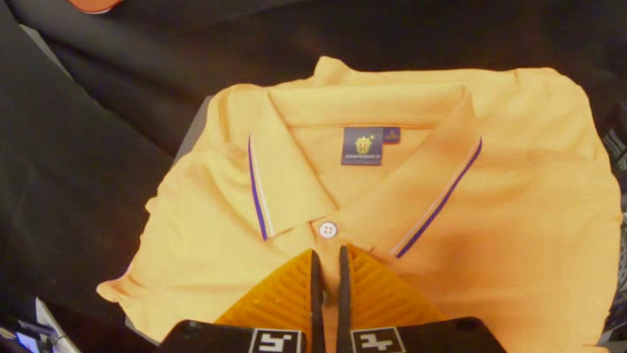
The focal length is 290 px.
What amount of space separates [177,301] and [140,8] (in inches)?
25.90

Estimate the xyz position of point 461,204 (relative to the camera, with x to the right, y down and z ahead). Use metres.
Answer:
(0.079, 0.020, 0.139)

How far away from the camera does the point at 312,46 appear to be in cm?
56.5

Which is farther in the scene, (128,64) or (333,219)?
(128,64)

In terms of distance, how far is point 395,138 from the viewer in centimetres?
17.0

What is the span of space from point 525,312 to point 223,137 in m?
0.256

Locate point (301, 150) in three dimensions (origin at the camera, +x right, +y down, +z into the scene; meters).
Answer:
(-0.008, -0.020, 0.189)

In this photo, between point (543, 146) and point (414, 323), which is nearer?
point (414, 323)

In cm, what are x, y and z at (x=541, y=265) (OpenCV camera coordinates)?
(11.7, 6.1, 10.7)

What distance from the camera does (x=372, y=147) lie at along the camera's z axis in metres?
0.173

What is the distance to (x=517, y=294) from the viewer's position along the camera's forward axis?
0.345 ft

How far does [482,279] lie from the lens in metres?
0.116

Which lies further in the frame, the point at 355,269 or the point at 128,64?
the point at 128,64

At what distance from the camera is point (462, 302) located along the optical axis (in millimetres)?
114

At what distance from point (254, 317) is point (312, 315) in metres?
0.021

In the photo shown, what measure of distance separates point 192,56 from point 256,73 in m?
0.176

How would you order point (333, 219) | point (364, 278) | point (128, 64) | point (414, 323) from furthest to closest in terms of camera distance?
point (128, 64) > point (333, 219) > point (364, 278) > point (414, 323)

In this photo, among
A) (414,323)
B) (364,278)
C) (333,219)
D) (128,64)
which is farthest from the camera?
(128,64)

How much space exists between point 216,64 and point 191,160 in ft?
1.692

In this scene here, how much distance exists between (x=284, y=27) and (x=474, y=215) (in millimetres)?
563

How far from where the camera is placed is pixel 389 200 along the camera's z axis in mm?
149

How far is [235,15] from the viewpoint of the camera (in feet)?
1.601

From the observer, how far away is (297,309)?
0.307 feet
